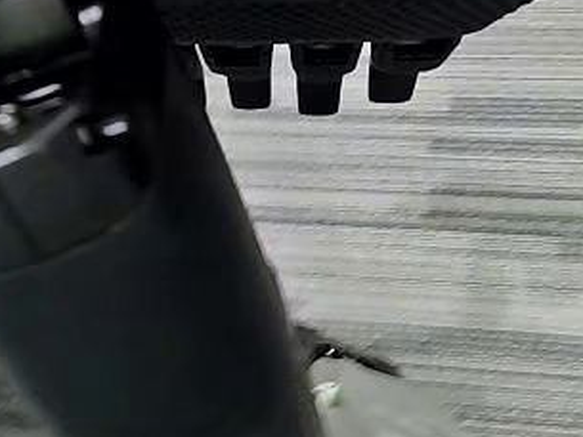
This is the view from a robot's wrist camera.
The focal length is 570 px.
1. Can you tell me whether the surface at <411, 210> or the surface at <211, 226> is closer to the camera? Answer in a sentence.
Of the two, the surface at <411, 210> and the surface at <211, 226>, the one nearest the camera is the surface at <211, 226>.
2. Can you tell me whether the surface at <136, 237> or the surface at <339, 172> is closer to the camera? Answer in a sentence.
Of the two, the surface at <136, 237> and the surface at <339, 172>, the one nearest the camera is the surface at <136, 237>.
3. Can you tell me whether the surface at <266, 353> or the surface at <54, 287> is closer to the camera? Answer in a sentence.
Of the two, the surface at <266, 353> and the surface at <54, 287>, the one nearest the camera is the surface at <54, 287>.
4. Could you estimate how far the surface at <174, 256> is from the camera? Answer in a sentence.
The estimated depth of the surface at <174, 256> from the camera is 6.5 cm.
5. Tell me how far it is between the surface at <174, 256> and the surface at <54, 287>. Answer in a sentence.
A straight line from the surface at <174, 256> to the surface at <54, 287> would be 1.3 cm long.
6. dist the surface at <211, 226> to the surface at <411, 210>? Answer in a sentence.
Between the surface at <211, 226> and the surface at <411, 210>, the distance is 59.3 cm.
